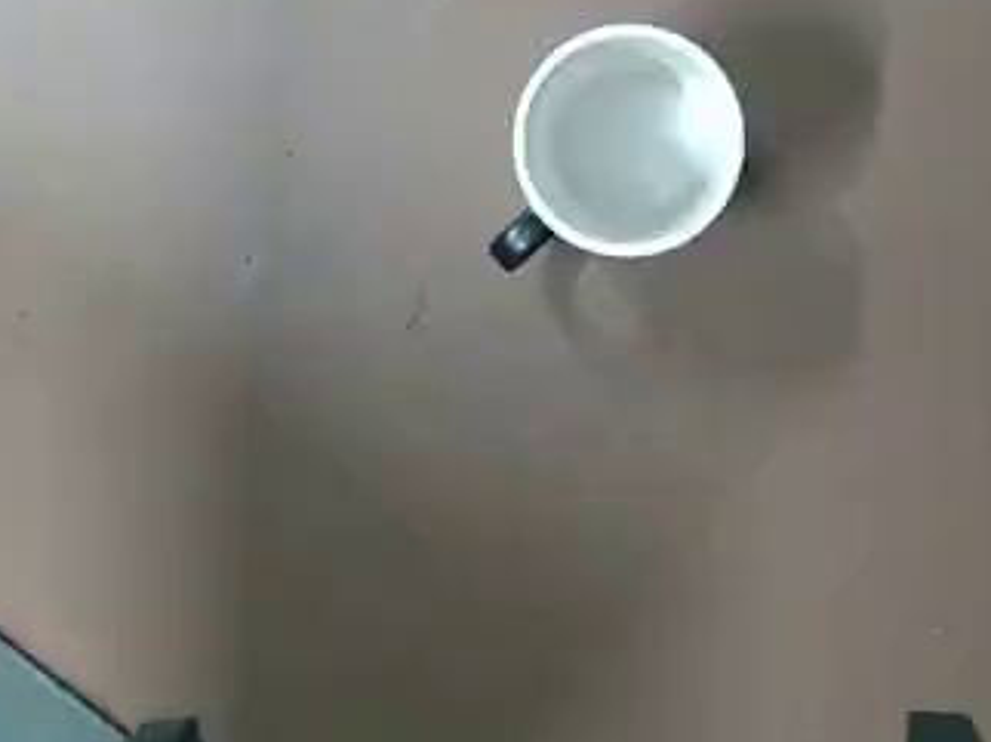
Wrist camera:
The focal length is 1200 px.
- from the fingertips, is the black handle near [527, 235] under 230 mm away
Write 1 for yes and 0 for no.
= 0
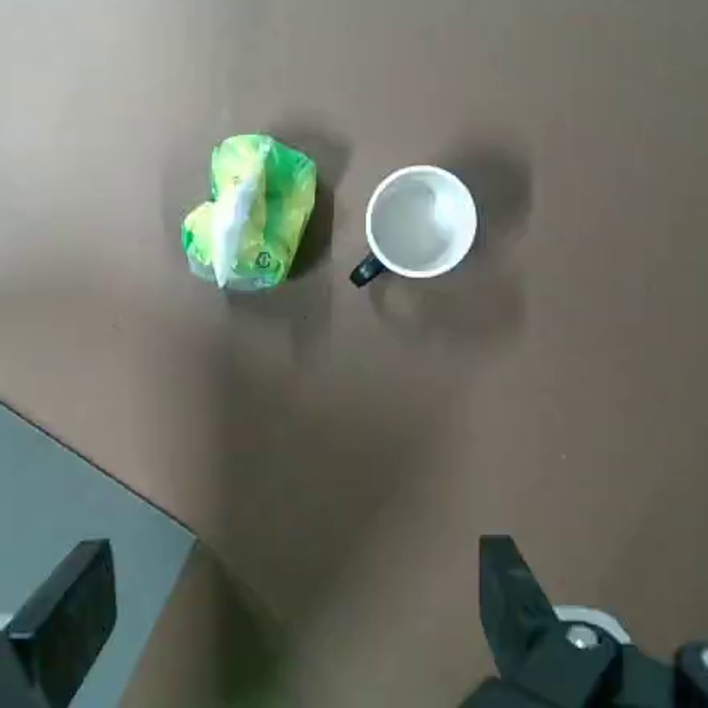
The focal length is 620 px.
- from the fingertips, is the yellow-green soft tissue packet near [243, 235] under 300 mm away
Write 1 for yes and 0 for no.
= 0
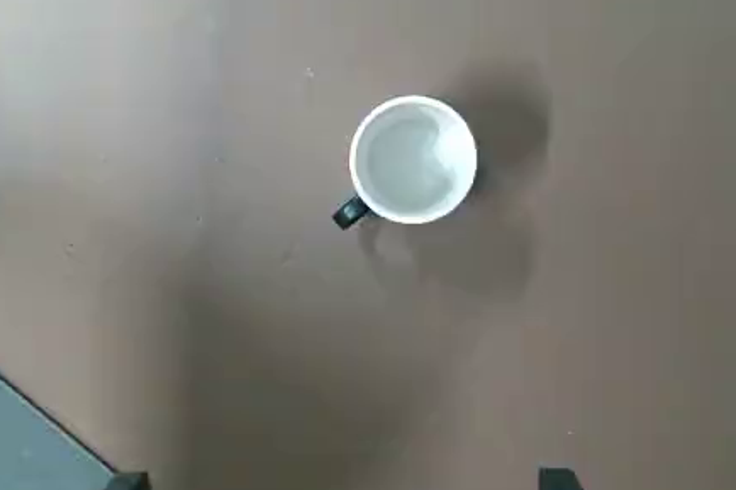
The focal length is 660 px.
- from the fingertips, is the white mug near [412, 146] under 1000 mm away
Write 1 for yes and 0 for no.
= 1
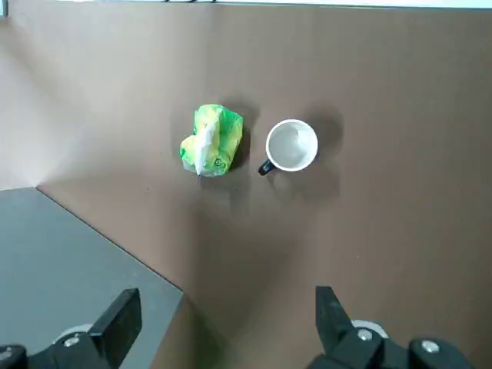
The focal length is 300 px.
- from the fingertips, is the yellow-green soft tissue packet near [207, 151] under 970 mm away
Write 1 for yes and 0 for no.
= 1
